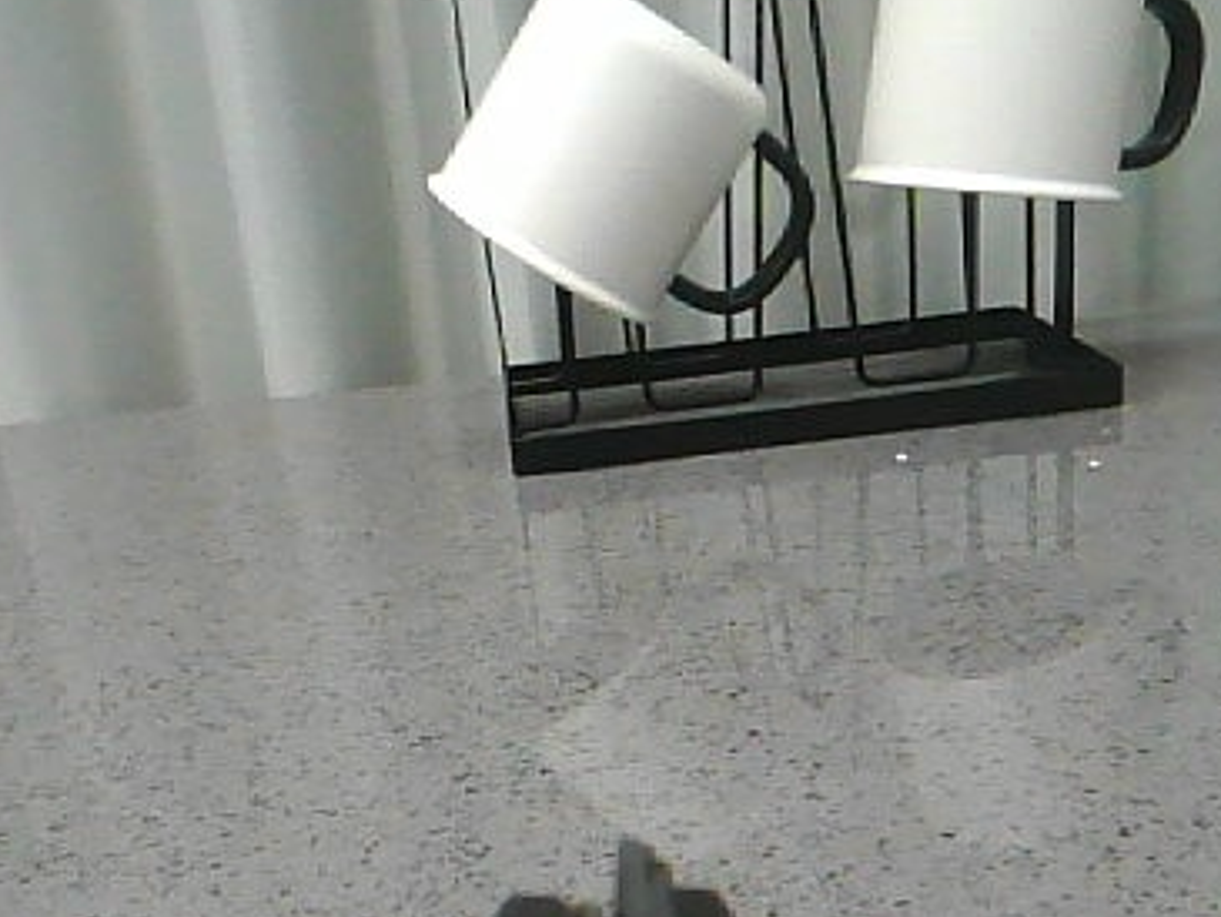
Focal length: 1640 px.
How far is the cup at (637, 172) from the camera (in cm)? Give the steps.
Physical size ≈ 8.7 cm
Edge pixels: (565, 285), (714, 54)
Size in pixels = √((714 − 565)² + (285 − 54)²) = 275 px
Depth = focal length × physical size / size in pixels = 1640 × 8.7 / 275 = 51.9 cm
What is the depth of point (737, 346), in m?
0.711
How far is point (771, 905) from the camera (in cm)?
31.0
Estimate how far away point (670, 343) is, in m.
0.739
